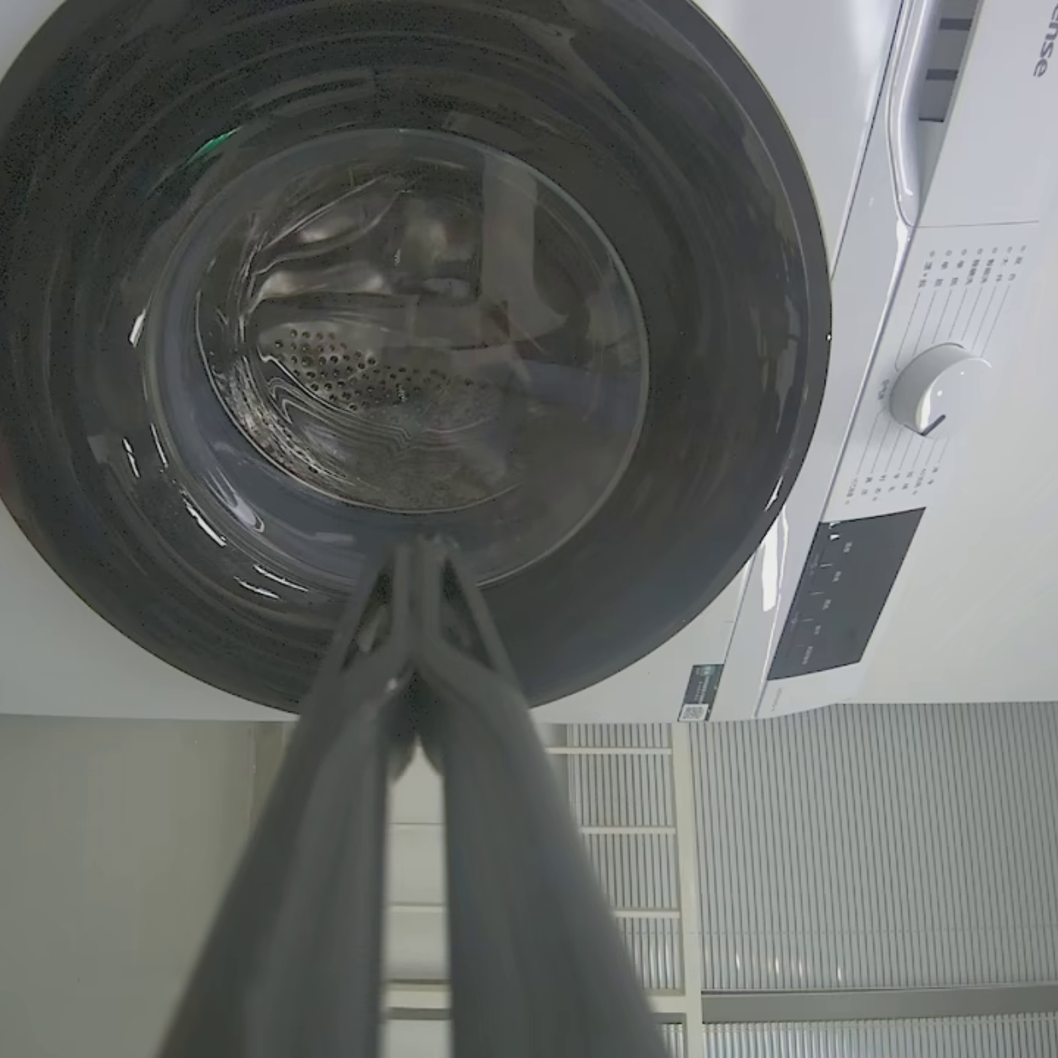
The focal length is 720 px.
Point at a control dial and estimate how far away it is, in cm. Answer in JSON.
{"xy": [938, 394], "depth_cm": 44.9}
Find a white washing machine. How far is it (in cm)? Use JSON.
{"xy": [257, 284], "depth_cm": 46.5}
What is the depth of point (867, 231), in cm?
40.7
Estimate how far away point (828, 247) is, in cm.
41.1
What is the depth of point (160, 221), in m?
0.398
